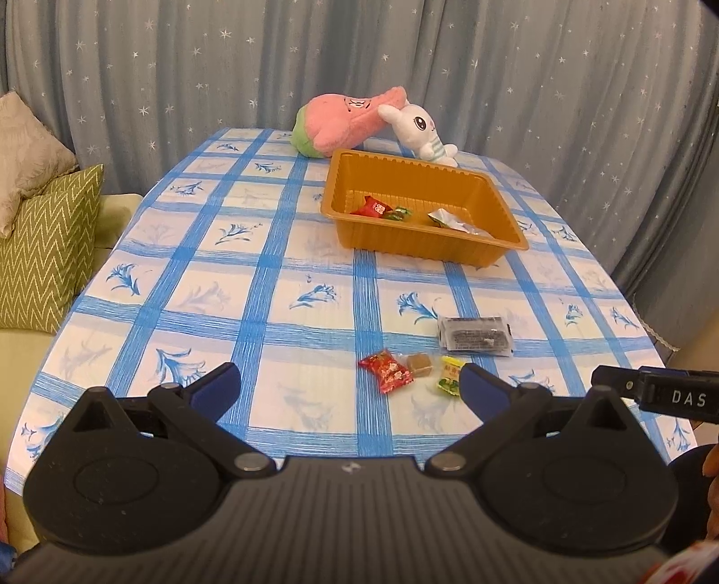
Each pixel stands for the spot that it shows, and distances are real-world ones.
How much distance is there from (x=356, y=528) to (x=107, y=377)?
1.007 feet

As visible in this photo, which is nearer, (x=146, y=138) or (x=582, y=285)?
(x=582, y=285)

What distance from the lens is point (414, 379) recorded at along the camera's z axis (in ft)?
0.977

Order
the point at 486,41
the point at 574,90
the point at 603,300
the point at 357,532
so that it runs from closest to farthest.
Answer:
the point at 357,532 < the point at 603,300 < the point at 486,41 < the point at 574,90

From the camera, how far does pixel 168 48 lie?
0.634m

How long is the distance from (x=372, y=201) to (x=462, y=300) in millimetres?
193

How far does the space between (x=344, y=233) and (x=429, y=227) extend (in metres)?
0.104

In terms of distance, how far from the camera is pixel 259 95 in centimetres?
75.9

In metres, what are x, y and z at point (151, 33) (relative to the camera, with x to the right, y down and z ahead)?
(-0.526, -0.662, 0.577)

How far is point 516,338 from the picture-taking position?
350 mm

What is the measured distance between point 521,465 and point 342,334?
10.98 inches

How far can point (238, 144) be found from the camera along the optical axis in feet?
2.229

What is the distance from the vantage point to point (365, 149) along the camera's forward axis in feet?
2.413

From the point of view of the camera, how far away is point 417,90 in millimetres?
756

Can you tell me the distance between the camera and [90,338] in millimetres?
268

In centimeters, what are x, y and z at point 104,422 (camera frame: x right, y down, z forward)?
(-7.0, 3.9, 7.0)

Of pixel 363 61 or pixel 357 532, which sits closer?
pixel 357 532

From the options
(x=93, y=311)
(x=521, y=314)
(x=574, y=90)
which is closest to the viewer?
(x=93, y=311)

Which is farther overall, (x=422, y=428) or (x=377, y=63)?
(x=377, y=63)

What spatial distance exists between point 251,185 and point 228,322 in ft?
0.977

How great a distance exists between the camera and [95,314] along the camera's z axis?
29.0cm

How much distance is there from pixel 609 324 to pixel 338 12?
905 millimetres

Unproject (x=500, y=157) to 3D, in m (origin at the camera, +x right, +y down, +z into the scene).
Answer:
(0.458, -0.387, 0.904)
